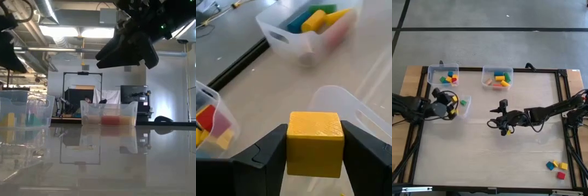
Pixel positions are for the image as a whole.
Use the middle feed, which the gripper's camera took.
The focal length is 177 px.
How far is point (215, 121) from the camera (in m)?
0.239
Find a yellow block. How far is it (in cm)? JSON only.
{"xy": [315, 142], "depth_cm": 8.6}
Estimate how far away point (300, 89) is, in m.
0.319
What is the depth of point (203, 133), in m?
0.253
